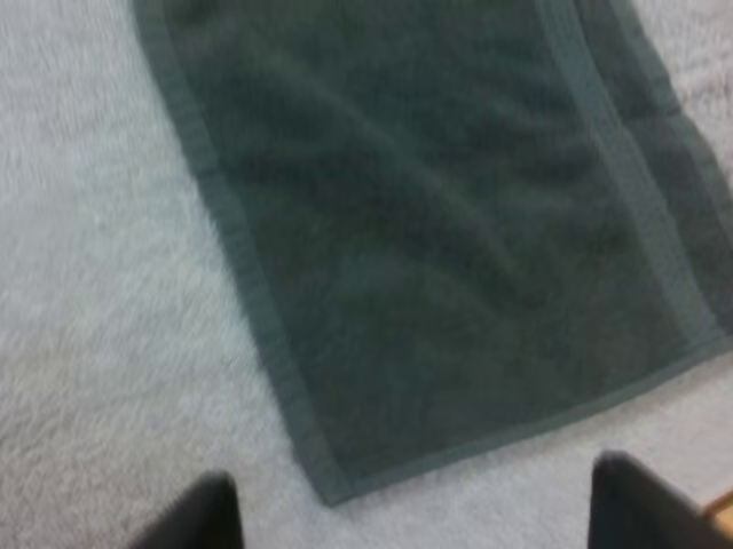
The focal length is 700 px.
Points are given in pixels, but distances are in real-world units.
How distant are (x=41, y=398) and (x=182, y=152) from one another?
12.0 cm

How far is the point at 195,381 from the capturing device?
29.3 cm

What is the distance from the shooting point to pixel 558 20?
0.371m

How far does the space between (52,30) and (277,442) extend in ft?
0.660

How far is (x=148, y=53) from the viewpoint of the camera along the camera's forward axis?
0.324 m

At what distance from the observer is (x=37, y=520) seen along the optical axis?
0.887 ft

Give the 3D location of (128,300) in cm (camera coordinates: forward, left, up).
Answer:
(29.8, 10.7, -0.6)

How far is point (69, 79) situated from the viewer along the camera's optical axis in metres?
0.300

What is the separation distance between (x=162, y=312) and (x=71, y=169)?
71 mm

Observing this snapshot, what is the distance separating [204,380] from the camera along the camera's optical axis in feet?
0.966

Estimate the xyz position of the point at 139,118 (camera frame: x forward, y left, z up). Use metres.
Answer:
(0.309, 0.106, 0.074)

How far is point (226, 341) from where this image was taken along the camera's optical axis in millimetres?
301

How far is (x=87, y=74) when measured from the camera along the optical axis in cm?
30.3

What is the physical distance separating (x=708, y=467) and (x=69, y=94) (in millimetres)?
343

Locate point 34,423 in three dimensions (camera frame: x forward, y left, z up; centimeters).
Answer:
(27.7, 13.6, -5.4)

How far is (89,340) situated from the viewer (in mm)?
291

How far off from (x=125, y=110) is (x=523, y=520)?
9.90 inches

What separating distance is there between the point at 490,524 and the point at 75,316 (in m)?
0.198
